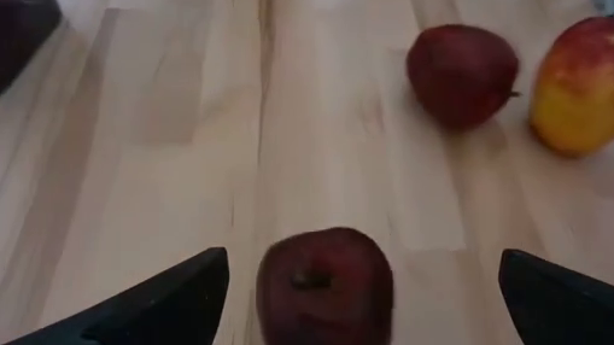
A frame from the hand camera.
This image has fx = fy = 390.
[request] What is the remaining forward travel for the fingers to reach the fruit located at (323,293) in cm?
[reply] About 3.4 cm
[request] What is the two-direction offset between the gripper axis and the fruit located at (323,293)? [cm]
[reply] 1.5 cm left, 3.0 cm down
